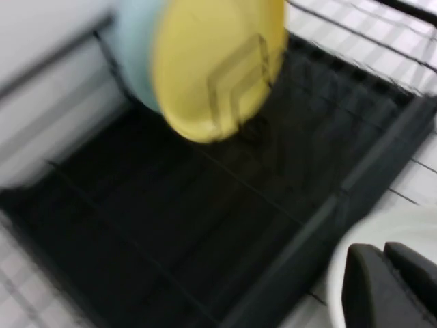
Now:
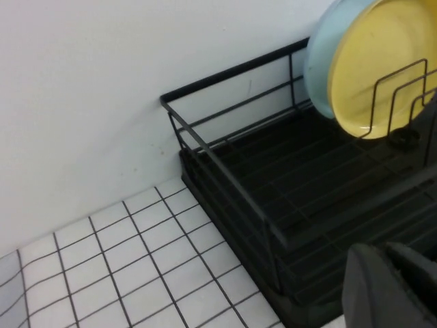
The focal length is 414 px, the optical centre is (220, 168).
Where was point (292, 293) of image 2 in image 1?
out of view
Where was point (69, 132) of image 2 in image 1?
out of view
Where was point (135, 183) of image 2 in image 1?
out of view
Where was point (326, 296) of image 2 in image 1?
out of view
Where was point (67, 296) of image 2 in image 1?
out of view
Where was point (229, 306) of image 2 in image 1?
out of view
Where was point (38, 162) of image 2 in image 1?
out of view
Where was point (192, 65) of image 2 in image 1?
out of view
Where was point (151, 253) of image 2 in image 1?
out of view
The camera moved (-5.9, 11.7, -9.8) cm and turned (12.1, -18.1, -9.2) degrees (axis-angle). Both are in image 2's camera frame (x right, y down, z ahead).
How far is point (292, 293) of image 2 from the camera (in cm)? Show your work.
Same point in image 1: out of view, so can't triangulate
Depth by eye ≈ 38.7 cm
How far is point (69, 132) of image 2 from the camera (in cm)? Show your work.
Same point in image 1: out of view, so can't triangulate
Depth by eye ≈ 50.6 cm
